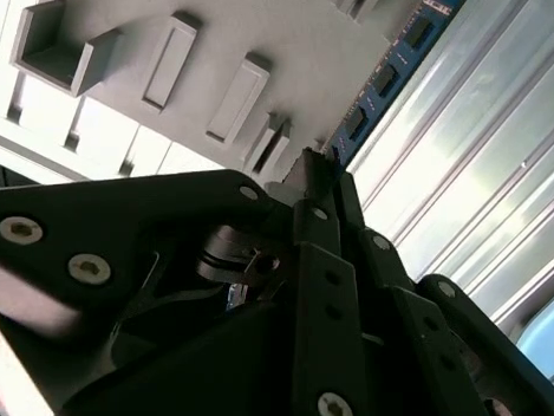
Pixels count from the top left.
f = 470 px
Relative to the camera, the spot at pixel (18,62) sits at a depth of 25.2 centimeters.
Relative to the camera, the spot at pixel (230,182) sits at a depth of 11.6 centimeters.
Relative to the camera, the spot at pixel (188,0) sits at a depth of 26.9 centimeters.
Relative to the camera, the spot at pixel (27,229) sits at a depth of 7.5 centimeters.
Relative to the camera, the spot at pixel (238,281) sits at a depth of 11.1 centimeters.
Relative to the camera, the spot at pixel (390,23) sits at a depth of 27.0 centimeters.
